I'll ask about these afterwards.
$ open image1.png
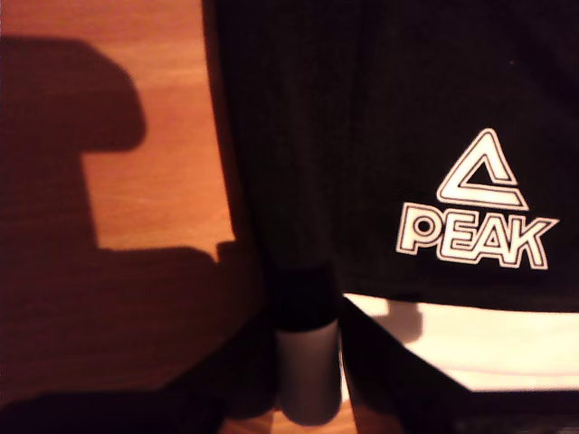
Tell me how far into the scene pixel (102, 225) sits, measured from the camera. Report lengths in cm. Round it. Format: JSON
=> {"estimate_cm": 12}
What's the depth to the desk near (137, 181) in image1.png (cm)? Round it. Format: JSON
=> {"estimate_cm": 12}
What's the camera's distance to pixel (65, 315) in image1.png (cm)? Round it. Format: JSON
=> {"estimate_cm": 13}
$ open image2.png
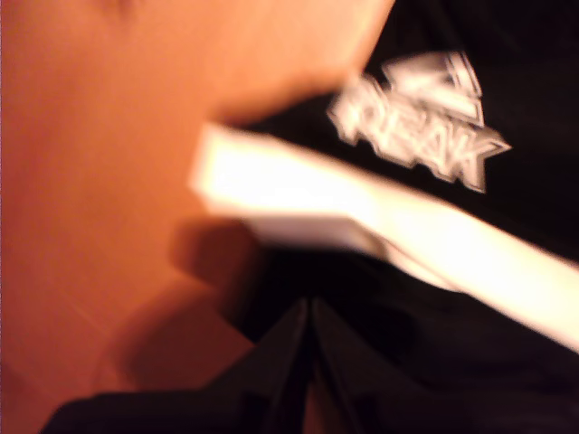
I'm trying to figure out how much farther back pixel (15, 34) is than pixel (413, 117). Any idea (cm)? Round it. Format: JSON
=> {"estimate_cm": 4}
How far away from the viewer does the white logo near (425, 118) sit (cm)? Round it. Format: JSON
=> {"estimate_cm": 16}
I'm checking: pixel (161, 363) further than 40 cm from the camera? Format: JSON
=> {"estimate": false}
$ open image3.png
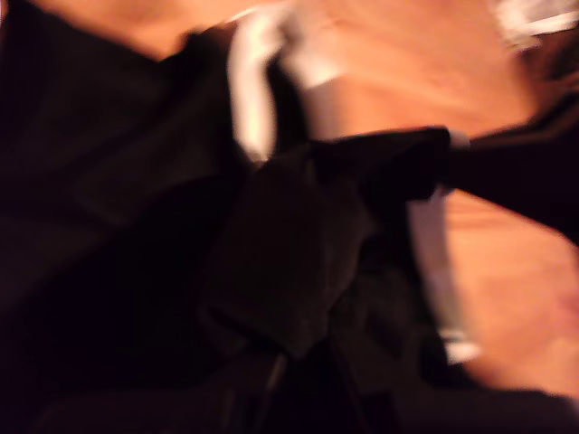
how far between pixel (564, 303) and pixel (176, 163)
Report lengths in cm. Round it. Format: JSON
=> {"estimate_cm": 51}
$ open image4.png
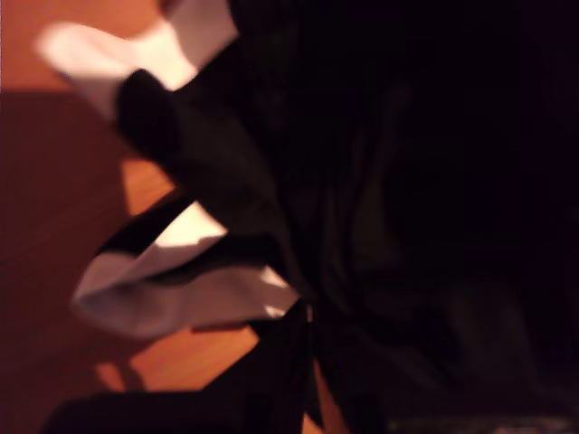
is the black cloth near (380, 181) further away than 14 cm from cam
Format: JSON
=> {"estimate": true}
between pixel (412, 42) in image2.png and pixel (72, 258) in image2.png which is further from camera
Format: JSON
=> {"estimate": "pixel (72, 258) in image2.png"}
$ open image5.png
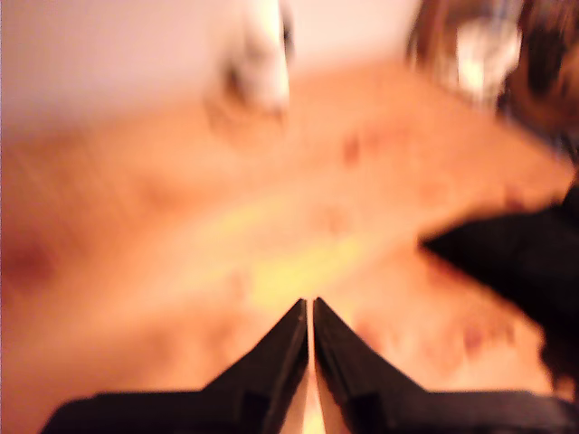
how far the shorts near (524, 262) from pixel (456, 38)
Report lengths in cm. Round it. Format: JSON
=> {"estimate_cm": 59}
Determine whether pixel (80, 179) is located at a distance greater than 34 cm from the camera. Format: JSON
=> {"estimate": true}
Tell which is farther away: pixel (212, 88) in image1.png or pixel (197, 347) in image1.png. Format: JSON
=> {"estimate": "pixel (197, 347) in image1.png"}
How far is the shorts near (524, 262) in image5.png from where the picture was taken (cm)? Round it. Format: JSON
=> {"estimate_cm": 44}
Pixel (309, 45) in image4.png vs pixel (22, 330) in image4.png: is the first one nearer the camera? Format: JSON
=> {"estimate": true}
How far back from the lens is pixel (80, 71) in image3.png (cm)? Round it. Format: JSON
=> {"estimate_cm": 20}
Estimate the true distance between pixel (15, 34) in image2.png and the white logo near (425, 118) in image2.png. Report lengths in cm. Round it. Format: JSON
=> {"estimate_cm": 19}
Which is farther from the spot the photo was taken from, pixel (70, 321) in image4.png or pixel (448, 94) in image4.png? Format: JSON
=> {"estimate": "pixel (70, 321) in image4.png"}
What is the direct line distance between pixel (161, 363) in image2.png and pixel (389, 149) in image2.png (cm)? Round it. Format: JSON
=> {"estimate_cm": 16}
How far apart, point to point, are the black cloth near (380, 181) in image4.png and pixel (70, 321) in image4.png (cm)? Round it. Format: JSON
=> {"estimate_cm": 18}
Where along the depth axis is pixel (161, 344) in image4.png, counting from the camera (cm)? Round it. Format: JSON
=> {"estimate_cm": 23}
